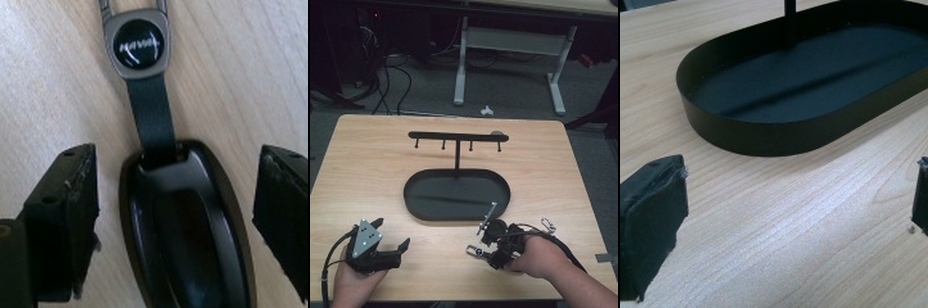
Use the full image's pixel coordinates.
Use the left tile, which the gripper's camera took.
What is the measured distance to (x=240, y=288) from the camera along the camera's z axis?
117 millimetres

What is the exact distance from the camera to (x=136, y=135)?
4.86 inches

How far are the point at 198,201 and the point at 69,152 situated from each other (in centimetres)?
4.5

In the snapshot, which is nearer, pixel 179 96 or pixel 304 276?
pixel 304 276

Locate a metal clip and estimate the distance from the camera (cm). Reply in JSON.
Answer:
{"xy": [135, 43], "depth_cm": 10.8}

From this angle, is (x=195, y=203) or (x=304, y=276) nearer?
(x=304, y=276)

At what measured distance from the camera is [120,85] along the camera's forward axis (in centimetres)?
12.0

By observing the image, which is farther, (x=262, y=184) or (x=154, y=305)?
(x=154, y=305)

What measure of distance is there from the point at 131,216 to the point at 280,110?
63 mm

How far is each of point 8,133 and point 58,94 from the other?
0.90 inches

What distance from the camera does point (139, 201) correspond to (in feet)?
0.377

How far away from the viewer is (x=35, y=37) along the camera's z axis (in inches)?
4.61

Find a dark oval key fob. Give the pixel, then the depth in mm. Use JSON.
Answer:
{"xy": [187, 247], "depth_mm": 117}

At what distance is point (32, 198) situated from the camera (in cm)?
7.2

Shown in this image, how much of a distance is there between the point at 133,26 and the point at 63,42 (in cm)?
2.6

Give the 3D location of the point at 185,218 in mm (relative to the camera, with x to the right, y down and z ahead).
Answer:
(11, 21, 115)

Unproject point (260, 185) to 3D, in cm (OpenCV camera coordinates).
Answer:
(2.9, 0.9, 9.5)

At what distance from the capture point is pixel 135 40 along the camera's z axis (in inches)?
4.24

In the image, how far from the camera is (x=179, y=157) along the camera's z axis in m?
0.116
